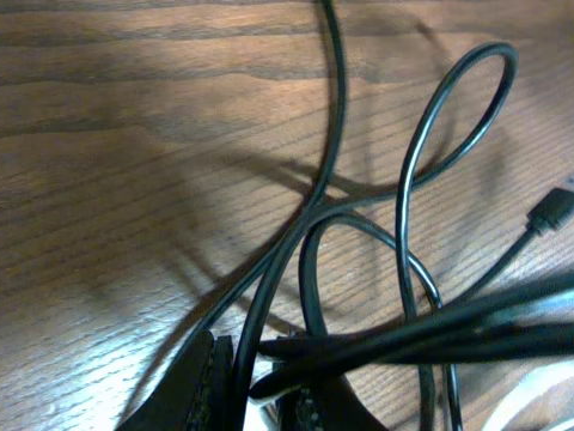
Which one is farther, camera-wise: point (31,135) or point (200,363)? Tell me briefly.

Farther: point (31,135)

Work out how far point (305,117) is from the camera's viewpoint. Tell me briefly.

Its depth is about 0.155 metres.

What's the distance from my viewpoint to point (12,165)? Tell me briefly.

0.108 metres from the camera.

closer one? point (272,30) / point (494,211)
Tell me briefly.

Point (272,30), by the look of it.

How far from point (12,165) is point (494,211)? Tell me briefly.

About 0.212 metres, straight-line.

